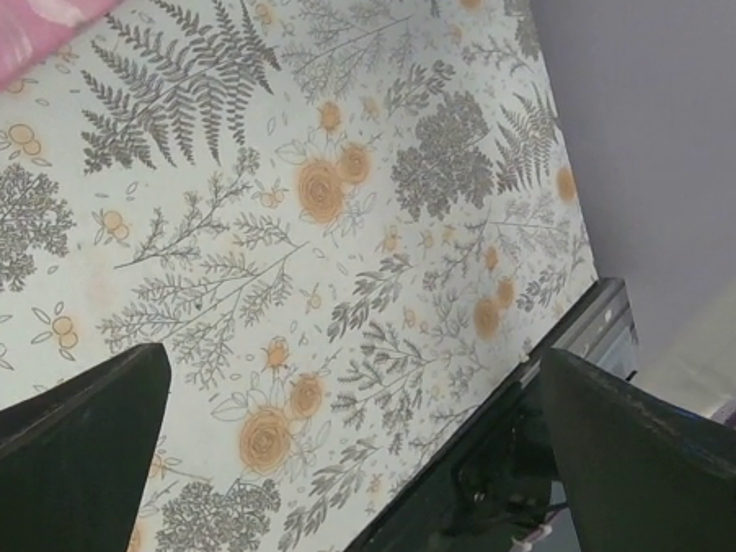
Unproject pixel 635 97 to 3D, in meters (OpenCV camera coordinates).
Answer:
(0.288, -0.192, 0.690)

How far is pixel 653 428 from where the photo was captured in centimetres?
9.3

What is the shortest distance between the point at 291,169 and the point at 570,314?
1.372 ft

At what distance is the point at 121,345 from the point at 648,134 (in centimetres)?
59.7

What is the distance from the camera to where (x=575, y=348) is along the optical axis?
28.04 inches

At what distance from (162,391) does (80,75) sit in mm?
250

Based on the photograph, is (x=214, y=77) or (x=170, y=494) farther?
(x=214, y=77)

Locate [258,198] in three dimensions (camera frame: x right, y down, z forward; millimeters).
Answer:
(-70, -49, 410)

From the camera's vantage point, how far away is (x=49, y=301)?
1.031ft

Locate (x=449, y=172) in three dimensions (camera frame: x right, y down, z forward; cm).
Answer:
(7.1, -9.0, 55.9)

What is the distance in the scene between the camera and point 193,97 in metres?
0.379

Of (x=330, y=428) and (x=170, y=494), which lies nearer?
(x=170, y=494)

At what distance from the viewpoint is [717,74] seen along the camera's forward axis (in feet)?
2.079

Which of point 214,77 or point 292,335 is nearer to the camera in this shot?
point 214,77

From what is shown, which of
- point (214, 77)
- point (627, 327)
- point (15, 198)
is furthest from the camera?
point (627, 327)

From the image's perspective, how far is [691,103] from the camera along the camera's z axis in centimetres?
66.0

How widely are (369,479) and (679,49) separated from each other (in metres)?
0.519

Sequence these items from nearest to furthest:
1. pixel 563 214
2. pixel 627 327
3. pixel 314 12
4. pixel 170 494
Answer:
pixel 170 494 → pixel 314 12 → pixel 563 214 → pixel 627 327

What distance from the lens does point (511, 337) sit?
61.7 cm

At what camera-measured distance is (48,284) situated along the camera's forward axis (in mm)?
315

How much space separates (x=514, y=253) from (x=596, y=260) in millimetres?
225

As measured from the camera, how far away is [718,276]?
0.720 meters
